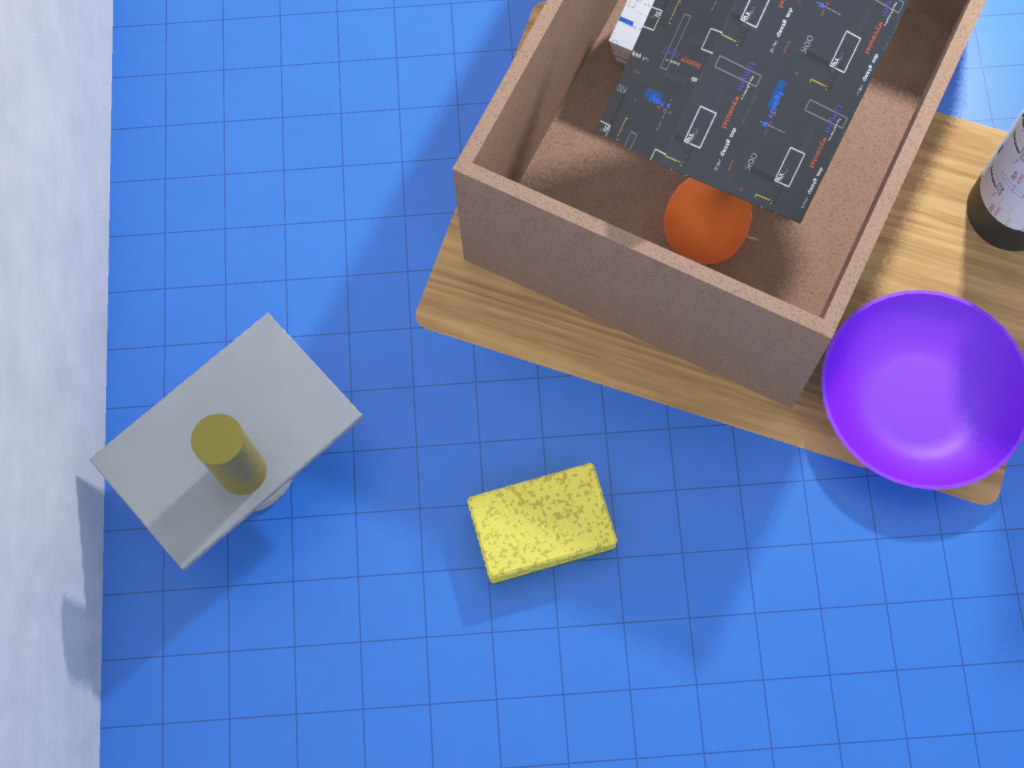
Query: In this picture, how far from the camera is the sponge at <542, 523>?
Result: 112.1cm
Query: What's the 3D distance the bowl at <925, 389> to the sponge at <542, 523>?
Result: 33.4cm
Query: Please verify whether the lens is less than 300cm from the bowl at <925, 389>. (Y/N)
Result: Y
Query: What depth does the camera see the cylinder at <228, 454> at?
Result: 99.3cm
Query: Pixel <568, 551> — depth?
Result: 111.3cm
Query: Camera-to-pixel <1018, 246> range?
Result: 120.5cm
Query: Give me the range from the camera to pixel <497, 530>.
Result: 112.0cm
